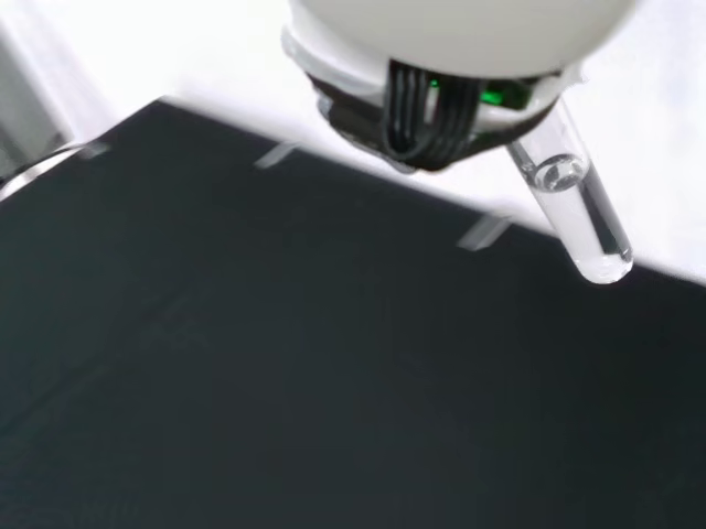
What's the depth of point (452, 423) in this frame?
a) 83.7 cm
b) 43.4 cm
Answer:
b
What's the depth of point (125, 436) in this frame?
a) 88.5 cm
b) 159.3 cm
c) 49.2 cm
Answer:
c
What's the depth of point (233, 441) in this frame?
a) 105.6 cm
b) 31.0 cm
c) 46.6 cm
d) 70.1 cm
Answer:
c
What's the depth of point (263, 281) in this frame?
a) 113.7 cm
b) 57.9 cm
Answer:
b
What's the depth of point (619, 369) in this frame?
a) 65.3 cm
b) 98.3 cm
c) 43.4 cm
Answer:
c
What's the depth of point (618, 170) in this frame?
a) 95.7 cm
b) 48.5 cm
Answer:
b
